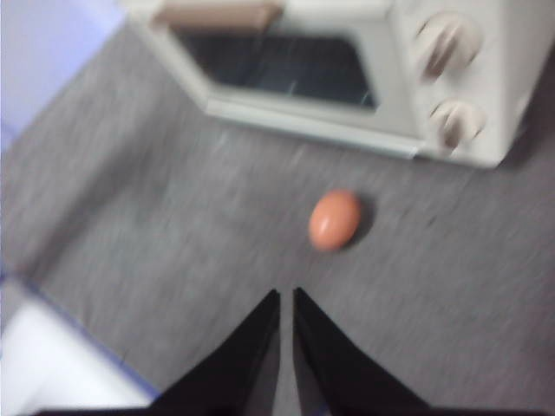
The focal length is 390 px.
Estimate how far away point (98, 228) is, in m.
0.522
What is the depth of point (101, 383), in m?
0.397
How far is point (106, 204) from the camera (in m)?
0.542
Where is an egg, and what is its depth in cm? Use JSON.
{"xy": [335, 220], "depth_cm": 34.5}
